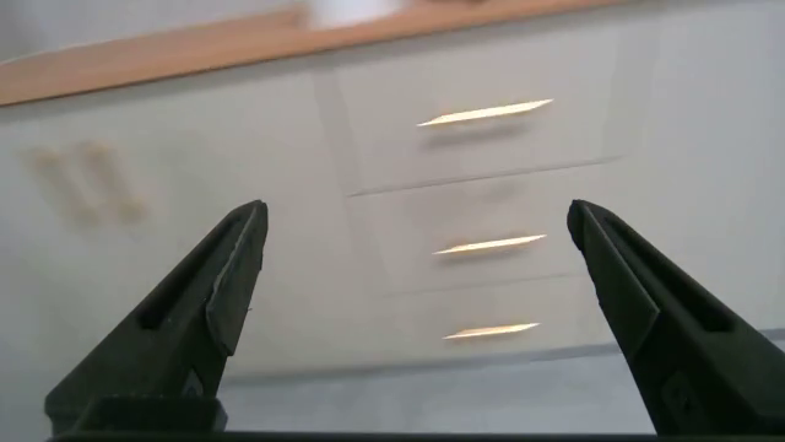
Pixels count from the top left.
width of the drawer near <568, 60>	19.8 cm
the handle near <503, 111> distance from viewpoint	52.3 cm
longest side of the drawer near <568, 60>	38.4 cm
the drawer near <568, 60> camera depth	48.8 cm
